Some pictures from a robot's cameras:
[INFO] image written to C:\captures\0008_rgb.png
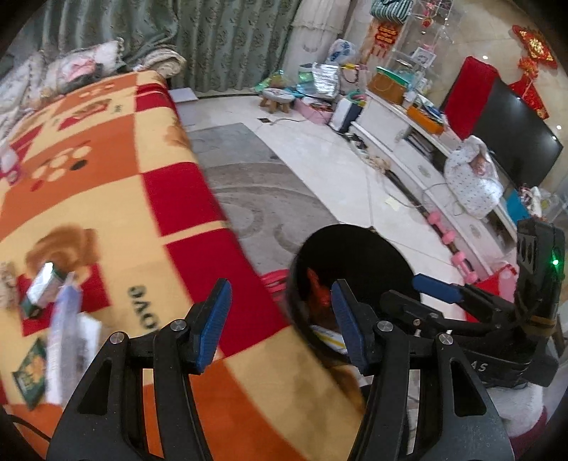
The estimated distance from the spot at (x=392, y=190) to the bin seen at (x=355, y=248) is 121.4 centimeters.
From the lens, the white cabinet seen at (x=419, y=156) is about 120.9 centimeters away.
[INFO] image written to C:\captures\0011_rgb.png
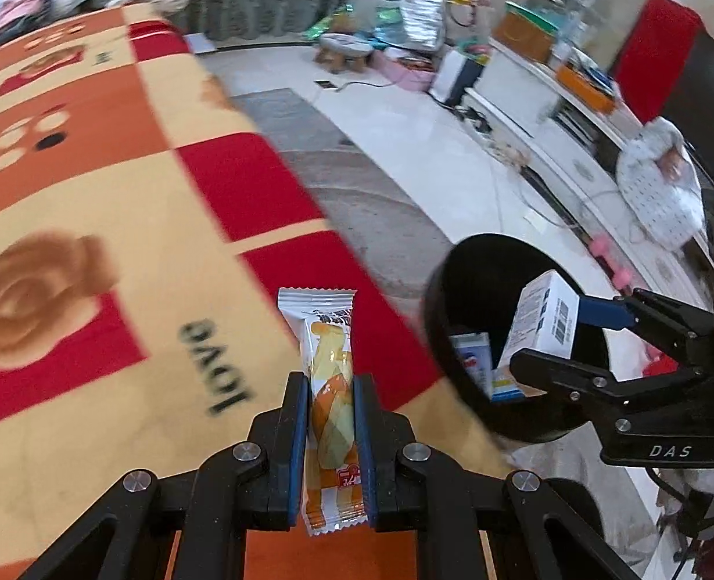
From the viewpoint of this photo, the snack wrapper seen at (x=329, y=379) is 11.3 centimeters away.
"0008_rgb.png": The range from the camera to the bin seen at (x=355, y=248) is 34.0 centimeters.
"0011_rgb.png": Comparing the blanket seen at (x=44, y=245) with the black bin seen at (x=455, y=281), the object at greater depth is the black bin.
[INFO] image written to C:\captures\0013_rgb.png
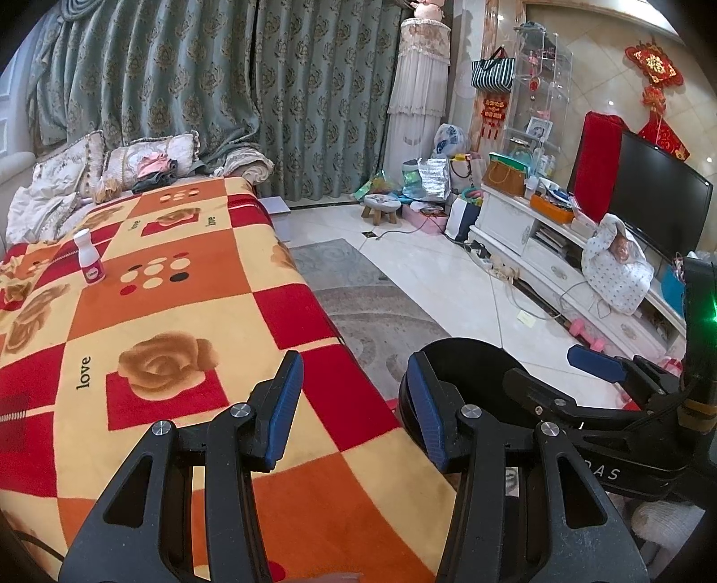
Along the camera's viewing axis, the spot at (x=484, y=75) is 137.4 centimeters out.
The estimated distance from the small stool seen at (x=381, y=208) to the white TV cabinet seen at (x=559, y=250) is 120.3 centimeters.
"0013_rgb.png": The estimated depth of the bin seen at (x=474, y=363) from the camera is 39.4 centimeters.
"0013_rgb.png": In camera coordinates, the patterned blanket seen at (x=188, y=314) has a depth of 34.3 centimeters.
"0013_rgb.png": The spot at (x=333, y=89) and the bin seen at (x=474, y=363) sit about 222.5 centimeters from each other.
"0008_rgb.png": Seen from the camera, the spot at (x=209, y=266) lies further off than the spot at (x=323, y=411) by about 6.4 centimeters.
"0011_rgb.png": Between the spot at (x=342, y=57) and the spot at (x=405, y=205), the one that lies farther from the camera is the spot at (x=342, y=57).
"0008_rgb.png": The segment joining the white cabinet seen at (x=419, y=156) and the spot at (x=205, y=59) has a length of 190.8 centimeters.
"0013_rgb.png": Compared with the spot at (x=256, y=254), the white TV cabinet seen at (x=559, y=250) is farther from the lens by 75.3 centimeters.
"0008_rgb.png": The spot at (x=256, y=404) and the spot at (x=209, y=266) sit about 14.3 centimeters from each other.
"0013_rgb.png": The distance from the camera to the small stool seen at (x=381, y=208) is 185.0 centimeters.
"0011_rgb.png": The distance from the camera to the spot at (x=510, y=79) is 132.3 centimeters.
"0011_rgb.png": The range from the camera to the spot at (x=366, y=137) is 124.9 centimeters.
